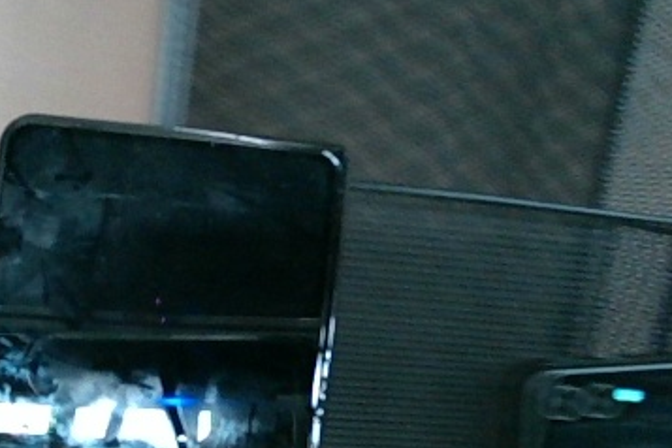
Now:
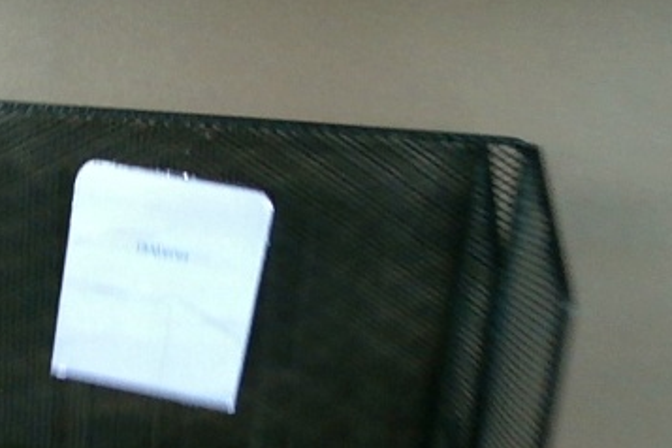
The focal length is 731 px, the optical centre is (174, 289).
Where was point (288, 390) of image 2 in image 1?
[468, 189]
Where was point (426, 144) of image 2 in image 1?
out of view
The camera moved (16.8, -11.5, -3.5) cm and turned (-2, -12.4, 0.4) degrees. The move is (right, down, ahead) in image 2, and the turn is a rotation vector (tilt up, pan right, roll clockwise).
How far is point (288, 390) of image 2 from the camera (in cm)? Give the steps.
In image 1: (468, 189)
Lens distortion: small
Without the rotation = (468, 189) rotated by (2, 12.4, -0.4) degrees = (674, 146)
Shift in x = 674 - 288 = 386 px
Pixels from centre = 674 - 174 = 500 px
Depth = (focal length * move right - pixels from centre * move ahead) / shift = (731 * 16.8 - 500 * (-3.5)) / 386 = (12280.8 - (-1750)) / 386 = 14030.8 / 386 = 36.3 cm
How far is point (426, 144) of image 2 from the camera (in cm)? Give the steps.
In image 1: out of view, so can't triangulate
Depth ~ 33.0 cm
